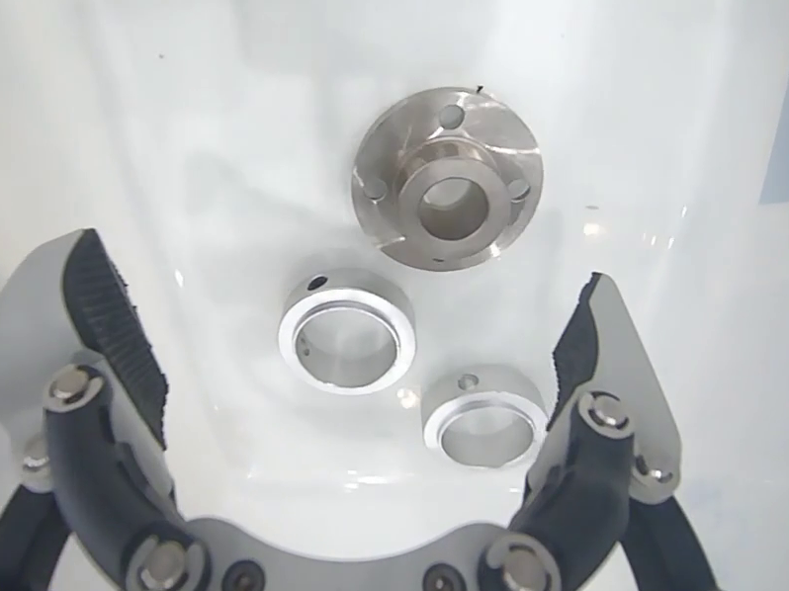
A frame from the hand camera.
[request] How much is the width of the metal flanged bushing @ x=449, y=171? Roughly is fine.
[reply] approximately 5cm
